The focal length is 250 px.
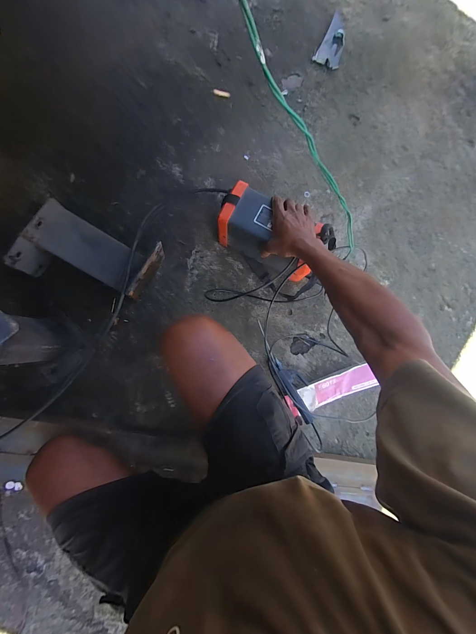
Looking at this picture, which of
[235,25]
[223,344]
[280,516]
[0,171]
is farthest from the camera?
[235,25]

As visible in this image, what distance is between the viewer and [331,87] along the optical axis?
2.486 ft

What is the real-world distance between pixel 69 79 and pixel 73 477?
93.9 centimetres

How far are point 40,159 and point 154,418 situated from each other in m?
0.709

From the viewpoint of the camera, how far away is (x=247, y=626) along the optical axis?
0.187 meters

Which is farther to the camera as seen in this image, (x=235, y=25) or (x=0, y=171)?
(x=235, y=25)

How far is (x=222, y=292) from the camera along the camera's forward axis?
699 millimetres

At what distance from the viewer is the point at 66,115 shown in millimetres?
650

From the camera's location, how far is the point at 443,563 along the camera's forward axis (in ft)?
0.505

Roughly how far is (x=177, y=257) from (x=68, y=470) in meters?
0.512

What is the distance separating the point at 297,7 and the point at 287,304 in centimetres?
86.3

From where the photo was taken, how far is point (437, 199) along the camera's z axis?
0.794 metres

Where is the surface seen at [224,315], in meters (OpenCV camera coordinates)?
(-0.038, -0.003, 0.701)

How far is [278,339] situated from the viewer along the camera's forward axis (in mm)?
723

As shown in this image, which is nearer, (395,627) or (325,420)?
(395,627)

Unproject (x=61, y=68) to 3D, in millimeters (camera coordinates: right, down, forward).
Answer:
(-459, -646, 658)

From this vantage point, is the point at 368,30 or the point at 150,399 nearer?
the point at 150,399

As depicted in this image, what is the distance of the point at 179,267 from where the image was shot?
0.681 metres

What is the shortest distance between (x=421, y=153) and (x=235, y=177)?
60.4 centimetres

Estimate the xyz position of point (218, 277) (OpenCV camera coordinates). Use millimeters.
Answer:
(-54, -110, 706)

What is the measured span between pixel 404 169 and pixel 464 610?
3.198 feet

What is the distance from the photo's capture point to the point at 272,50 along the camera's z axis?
72.4cm

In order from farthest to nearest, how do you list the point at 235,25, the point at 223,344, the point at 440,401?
the point at 235,25
the point at 223,344
the point at 440,401
